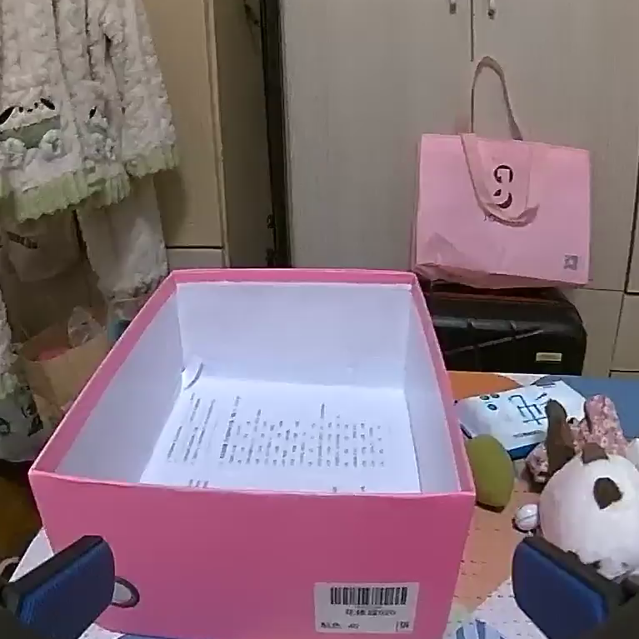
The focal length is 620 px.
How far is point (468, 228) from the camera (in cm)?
102.4
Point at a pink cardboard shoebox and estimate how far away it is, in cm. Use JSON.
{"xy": [265, 451], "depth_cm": 46.5}
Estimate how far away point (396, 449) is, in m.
0.46
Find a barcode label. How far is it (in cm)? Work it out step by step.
Position in the image: (366, 606)
Endpoints: (315, 608), (415, 608)
Size in the image = 415 - 315 = 100 px
Actual size: about 4.9 cm
Depth = focal length * actual size / size in the image = 620 * 4.9 / 100 = 30.4 cm
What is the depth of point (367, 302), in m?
0.50
